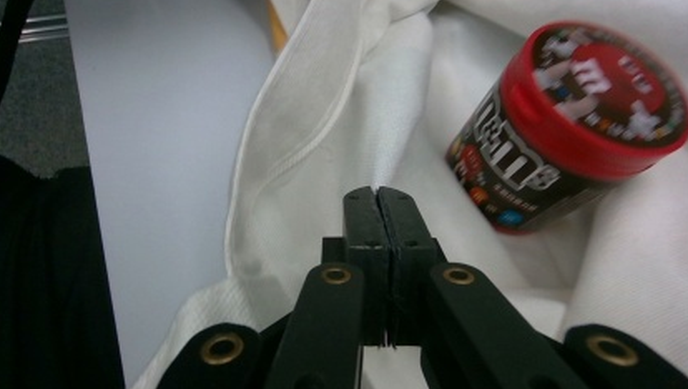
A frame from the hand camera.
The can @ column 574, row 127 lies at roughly 11.6 cm from the camera.
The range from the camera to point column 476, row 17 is 23.6 cm.
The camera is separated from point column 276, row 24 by 20.6 cm.
